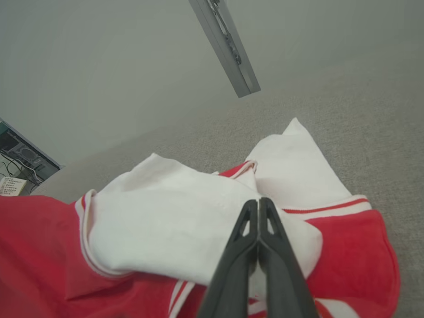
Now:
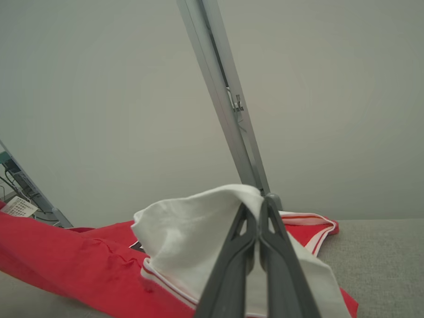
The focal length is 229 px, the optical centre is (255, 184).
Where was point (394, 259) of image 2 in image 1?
[347, 64]
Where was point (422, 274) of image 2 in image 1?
[367, 63]
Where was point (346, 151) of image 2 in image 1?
[308, 22]
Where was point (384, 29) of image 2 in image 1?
out of view
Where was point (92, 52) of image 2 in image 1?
out of view
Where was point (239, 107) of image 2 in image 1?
out of view
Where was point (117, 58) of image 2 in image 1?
out of view
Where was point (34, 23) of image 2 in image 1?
out of view
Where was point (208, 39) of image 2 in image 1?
out of view
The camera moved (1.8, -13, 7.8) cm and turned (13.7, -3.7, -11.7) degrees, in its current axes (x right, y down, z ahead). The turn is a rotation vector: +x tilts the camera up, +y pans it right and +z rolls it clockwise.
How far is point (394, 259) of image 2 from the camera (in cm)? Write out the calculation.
Same point in image 1: (347, 64)
Lens distortion: small
Corrected for the turn = (347, 64) rotated by (-13.7, 3.7, 11.7) degrees = (373, 145)
Parallax in y = 145 - 259 = -114 px
Pixels from centre = 145 - 184 = -39 px
Depth = (focal length * move down - pixels from centre * move ahead) / parallax = (229 * (-13) - (-39) * 7.8) / (-114) = (-2977 - (-304.2)) / (-114) = -2672.8 / (-114) = 23.4 cm
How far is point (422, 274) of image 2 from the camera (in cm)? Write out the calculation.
Same point in image 1: (367, 63)
Lens distortion: too large to triangulate
Estimated depth ≈ 20.6 cm
